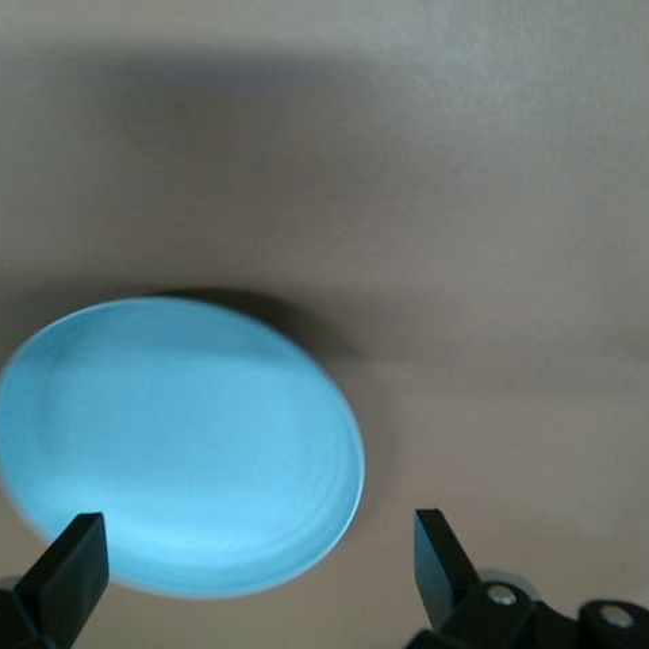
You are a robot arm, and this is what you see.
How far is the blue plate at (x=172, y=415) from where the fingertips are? 0.144 m
